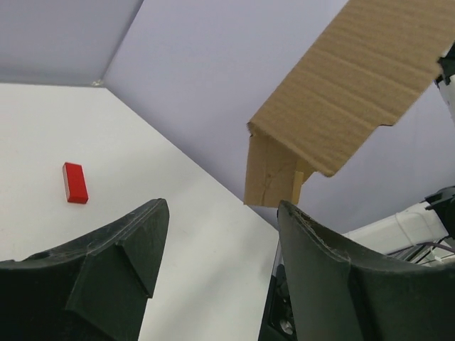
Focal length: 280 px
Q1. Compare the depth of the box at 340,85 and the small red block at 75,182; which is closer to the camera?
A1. The closer one is the box.

